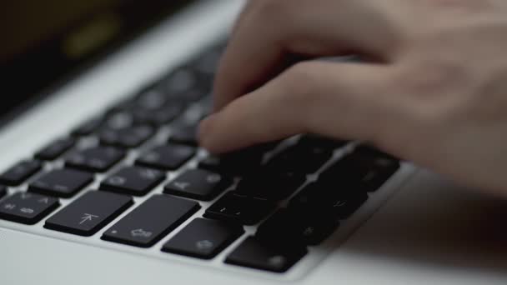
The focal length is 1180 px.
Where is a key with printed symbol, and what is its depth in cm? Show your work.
Pixel: (151, 221)
Endpoints: (103, 239), (195, 202)
Apparent size = √((195 - 103)² + (239 - 202)²) = 99 px
Actual size ≈ 2.6 cm
Depth = focal length × actual size / apparent size = 1180 × 2.6 / 99 = 31.0 cm
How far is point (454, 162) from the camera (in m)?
0.289
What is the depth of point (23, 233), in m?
0.315
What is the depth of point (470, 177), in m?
0.290
